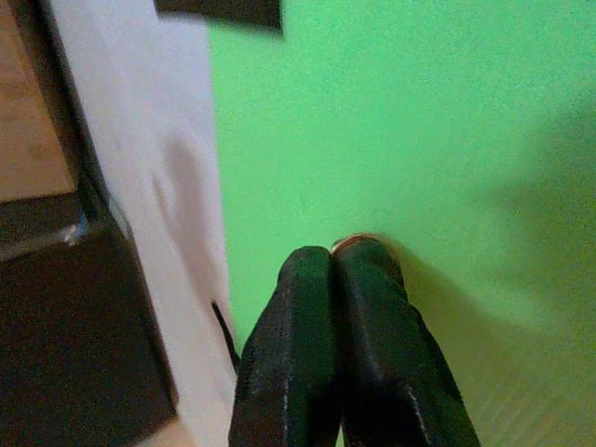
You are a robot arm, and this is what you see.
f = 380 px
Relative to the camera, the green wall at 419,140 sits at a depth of 3.1 in.
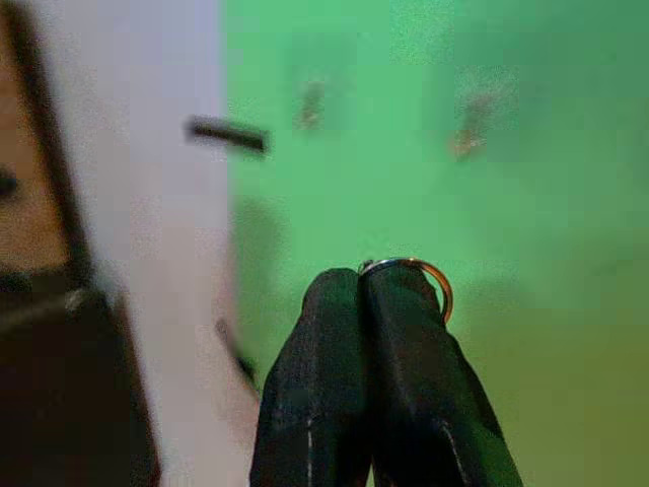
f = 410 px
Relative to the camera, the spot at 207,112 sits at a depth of 12.6 in.
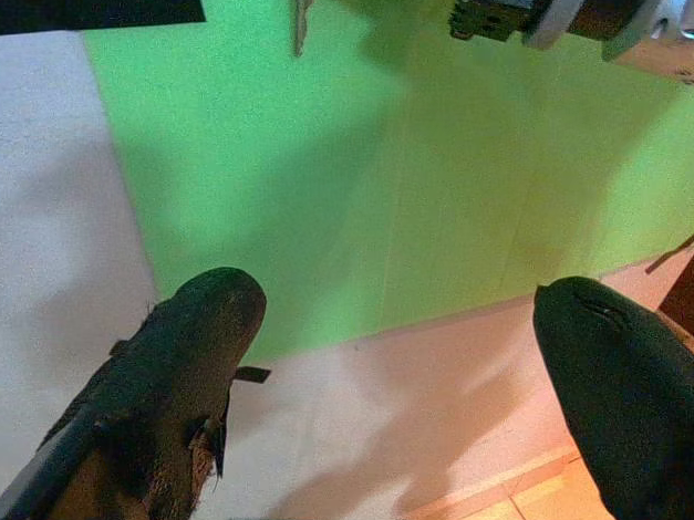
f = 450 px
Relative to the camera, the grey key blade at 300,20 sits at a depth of 8.5 in.
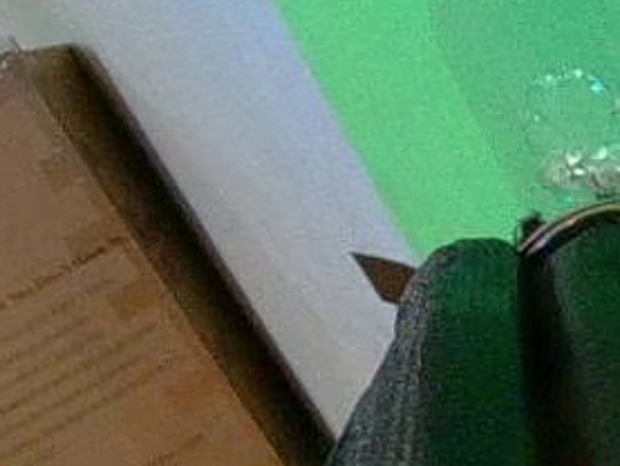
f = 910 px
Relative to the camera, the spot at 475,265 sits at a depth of 3.4 in.
